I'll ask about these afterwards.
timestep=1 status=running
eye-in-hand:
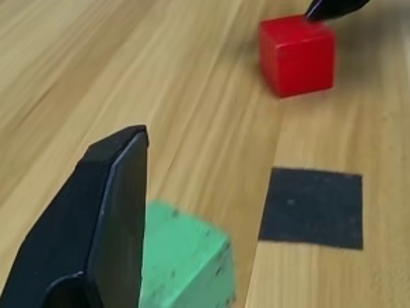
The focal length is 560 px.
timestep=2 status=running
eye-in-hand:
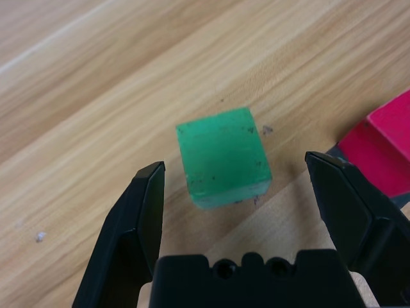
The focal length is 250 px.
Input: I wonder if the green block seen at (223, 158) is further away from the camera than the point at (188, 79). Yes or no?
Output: no
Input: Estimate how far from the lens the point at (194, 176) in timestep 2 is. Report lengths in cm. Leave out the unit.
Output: 11.9
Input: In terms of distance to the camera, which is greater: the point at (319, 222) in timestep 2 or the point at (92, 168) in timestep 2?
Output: point at (92, 168) in timestep 2
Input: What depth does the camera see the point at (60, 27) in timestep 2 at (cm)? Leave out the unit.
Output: 22.3
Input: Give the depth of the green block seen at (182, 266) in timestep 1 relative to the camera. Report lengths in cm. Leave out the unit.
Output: 20.4
